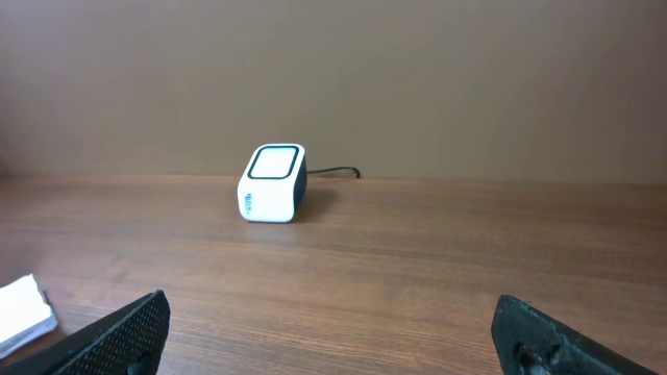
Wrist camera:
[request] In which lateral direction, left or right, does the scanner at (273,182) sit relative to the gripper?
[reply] left
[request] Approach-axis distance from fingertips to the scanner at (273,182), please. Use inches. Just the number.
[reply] 15.4
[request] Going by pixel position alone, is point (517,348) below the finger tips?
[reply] yes
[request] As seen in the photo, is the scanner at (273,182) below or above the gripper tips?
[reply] above
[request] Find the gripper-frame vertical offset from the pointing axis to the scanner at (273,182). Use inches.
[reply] down: 5.3
